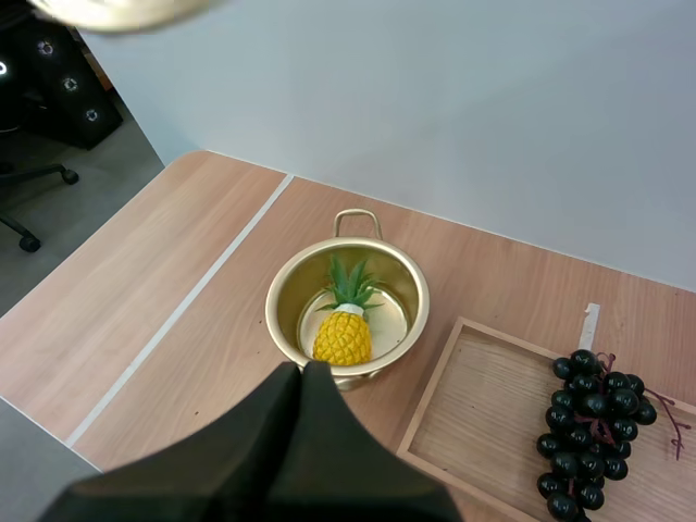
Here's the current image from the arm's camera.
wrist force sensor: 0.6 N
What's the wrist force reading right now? 0.6 N
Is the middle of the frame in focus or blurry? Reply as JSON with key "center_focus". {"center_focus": "in focus"}
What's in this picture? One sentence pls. A wrist or gripper camera looks down at a wood-grain table holding a metal pot with a toy pineapple in it and a wooden tray with a bunch of dark grapes.
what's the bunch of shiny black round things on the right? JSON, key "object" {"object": "bunch of grapes"}
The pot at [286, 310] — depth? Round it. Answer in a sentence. It's roughly 46 centimeters from the lens.
